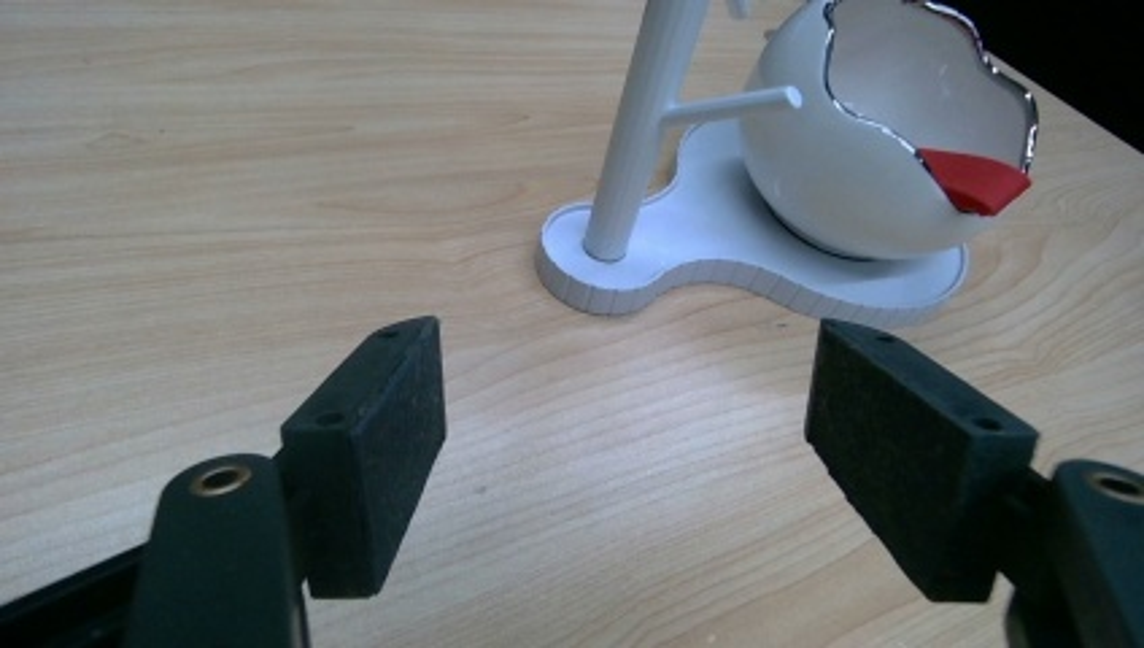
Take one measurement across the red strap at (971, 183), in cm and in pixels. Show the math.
Physical size ≈ 2.1 cm
Opposite edges: (966, 211), (977, 158)
Apparent size = √((977 - 966)² + (211 - 158)²) = 54 px
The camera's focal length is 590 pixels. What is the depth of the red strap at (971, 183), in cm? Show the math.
Depth = focal length · physical size / apparent size = 590 · 2.1 / 54 = 22.9 cm
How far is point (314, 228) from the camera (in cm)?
25.4
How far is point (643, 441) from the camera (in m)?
0.22
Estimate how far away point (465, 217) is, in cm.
27.8
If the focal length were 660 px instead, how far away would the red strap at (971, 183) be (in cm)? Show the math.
Depth = focal length · physical size / apparent size = 660 · 2.1 / 54 = 25.7 cm
